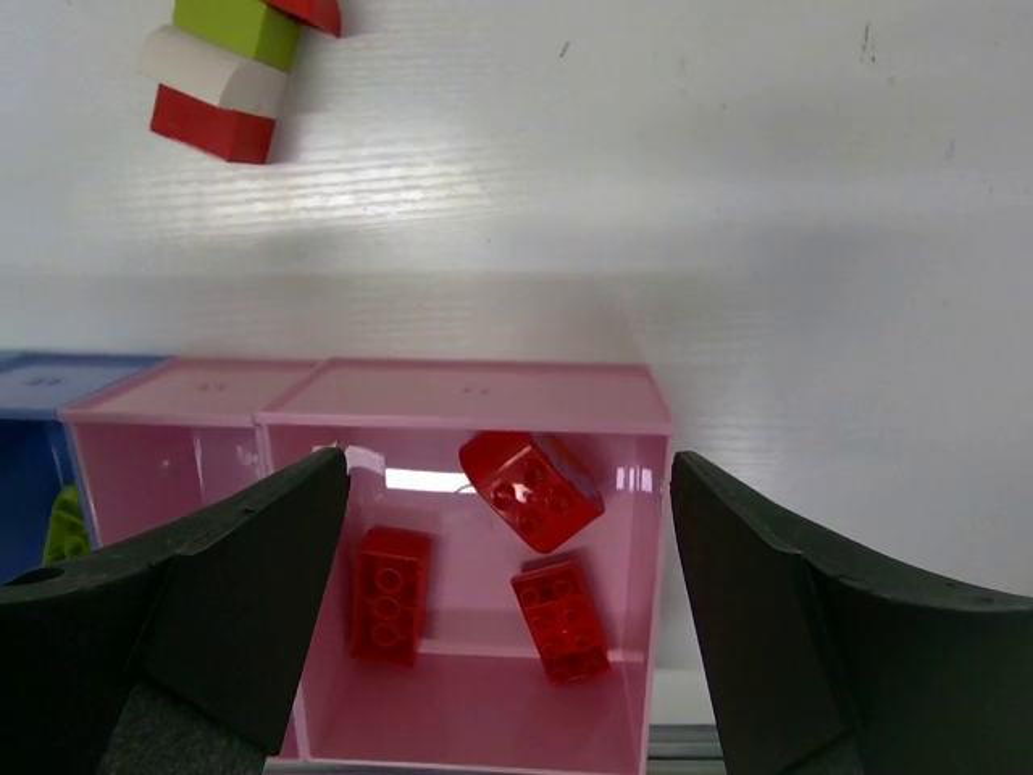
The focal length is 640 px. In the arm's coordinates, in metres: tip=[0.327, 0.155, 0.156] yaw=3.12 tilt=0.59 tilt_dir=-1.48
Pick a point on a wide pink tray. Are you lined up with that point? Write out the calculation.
Wide pink tray: pixel (485, 393)
Going straight down, the gripper lands at: (545, 337)
Offset right in the picture ≈ -0.021 m
Offset up in the picture ≈ -0.013 m
Picture right, in the arm's axes = (cos(yaw), sin(yaw)) = (cos(3.12), sin(3.12)) = (-1.000, 0.022)
Picture up, in the arm's axes = (-sin(yaw), cos(yaw)) = (-0.022, -1.000)
Move = offset right × picture right + offset up × picture up = -0.021 × (-1.000, 0.022) + (-0.013) × (-0.022, -1.000) = (0.021, 0.013) m
Target = tip + move = (0.327, 0.155) + (0.021, 0.013) = (0.348, 0.168) m
Distance to move = √(0.021² + 0.013²) = 0.025 m
Lined up (within 0.02 m)? 0.025 ≥ 0.02, so no
